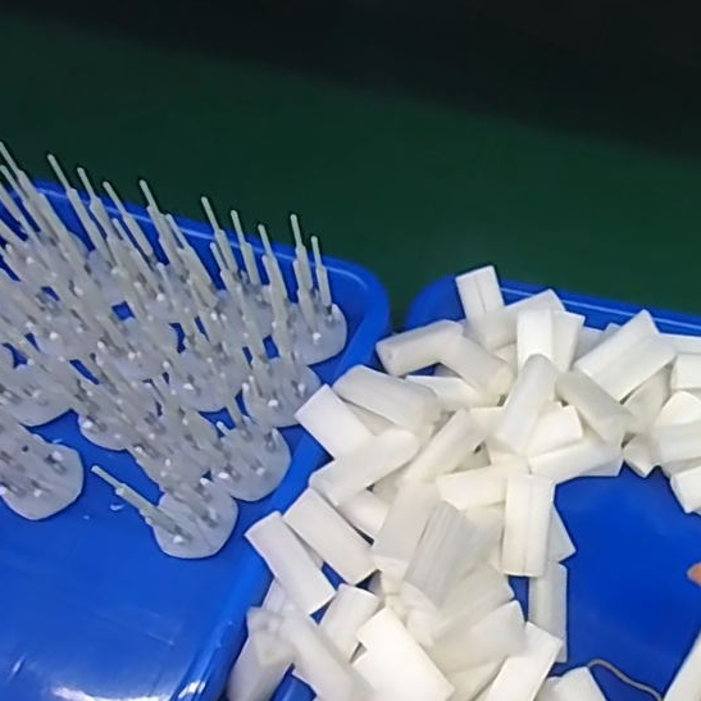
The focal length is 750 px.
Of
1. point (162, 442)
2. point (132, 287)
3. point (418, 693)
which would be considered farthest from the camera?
point (132, 287)

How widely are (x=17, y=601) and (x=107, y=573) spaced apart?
1.79 inches

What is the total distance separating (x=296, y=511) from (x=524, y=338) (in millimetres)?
138

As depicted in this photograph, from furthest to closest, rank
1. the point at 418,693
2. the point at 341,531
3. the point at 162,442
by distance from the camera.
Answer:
the point at 162,442, the point at 341,531, the point at 418,693

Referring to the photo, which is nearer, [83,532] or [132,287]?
[83,532]

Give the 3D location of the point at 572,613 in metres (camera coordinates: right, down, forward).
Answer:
(0.104, 0.123, 0.329)

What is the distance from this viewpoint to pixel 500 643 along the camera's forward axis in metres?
0.30

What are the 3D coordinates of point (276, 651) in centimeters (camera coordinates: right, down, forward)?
(-3.0, 12.2, 29.3)

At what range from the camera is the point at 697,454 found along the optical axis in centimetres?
33.5

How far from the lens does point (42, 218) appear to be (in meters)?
0.44

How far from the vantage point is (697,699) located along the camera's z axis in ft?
0.72

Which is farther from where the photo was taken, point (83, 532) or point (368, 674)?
point (83, 532)

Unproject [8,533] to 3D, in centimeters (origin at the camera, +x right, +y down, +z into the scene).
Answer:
(-16.7, 9.3, 38.2)

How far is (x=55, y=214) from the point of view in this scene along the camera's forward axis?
42.7 centimetres

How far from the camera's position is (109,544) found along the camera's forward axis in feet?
1.22

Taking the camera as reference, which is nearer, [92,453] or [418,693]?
[418,693]

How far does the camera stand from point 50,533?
378 millimetres

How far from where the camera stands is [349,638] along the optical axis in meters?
0.31

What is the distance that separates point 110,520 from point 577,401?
0.23 meters

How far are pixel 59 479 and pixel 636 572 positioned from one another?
28.8 cm

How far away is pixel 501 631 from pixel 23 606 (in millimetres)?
230

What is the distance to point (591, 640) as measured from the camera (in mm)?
320

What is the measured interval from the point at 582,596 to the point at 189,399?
0.716 feet
